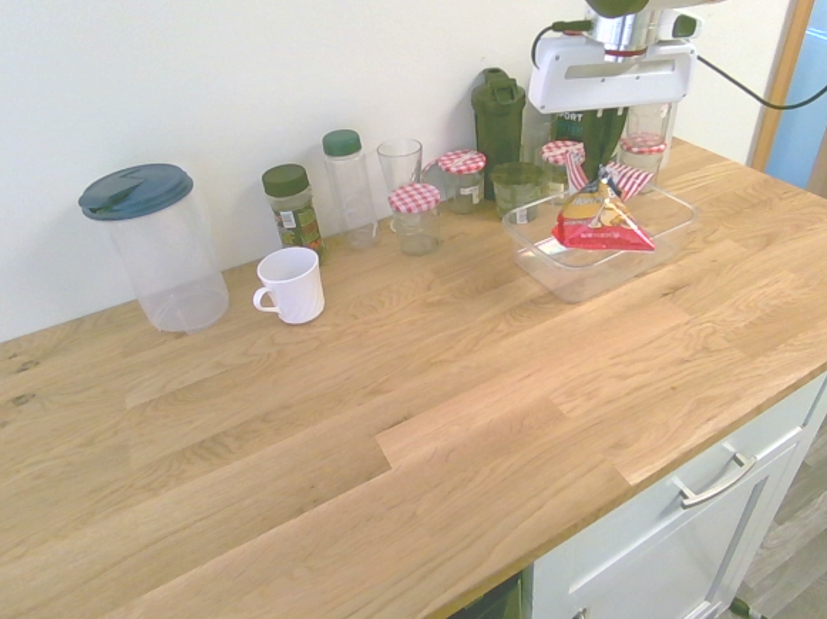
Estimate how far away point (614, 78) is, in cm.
64.5
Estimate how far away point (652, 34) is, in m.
0.60
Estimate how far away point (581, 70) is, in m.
0.63
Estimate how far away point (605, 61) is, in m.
0.63
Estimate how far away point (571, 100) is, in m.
0.65
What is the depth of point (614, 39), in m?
0.60
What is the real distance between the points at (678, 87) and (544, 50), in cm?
17.9
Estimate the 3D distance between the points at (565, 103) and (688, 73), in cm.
15.3
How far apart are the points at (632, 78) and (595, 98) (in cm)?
4.8
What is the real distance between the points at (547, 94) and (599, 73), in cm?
6.6
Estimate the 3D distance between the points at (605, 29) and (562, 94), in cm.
7.9
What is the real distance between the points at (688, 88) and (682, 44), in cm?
6.1
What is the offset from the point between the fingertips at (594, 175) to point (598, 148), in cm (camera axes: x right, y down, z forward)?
-0.4, -2.7, -3.6
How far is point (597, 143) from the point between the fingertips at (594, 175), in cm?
5.4
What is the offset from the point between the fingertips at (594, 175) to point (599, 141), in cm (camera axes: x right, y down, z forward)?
-0.3, -3.5, -4.2
